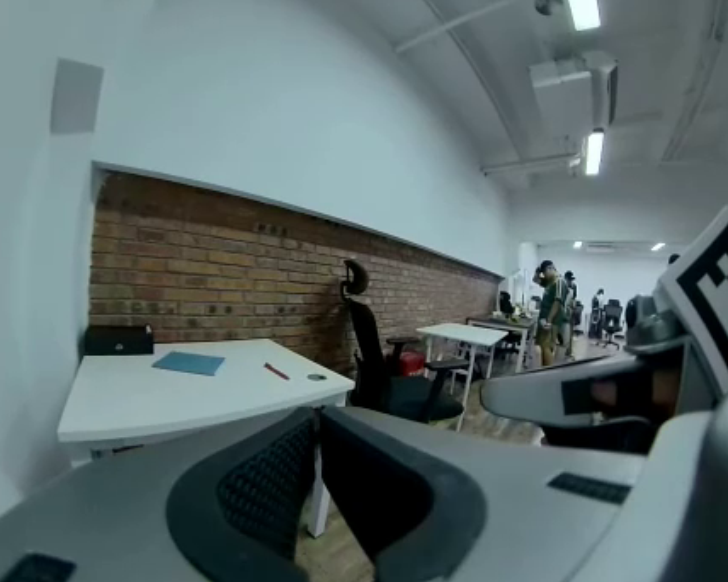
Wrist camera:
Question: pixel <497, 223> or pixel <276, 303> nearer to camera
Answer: Pixel <276, 303>.

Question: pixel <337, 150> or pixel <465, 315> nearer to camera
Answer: Pixel <337, 150>.

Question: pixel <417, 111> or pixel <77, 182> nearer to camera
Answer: Pixel <77, 182>.

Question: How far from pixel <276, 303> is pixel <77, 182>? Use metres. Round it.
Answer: 1.0 meters.

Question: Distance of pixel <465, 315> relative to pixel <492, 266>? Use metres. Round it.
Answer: 1.0 meters.

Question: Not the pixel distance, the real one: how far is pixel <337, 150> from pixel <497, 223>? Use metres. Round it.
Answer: 3.5 meters.

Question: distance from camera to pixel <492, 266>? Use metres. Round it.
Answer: 3.7 meters.

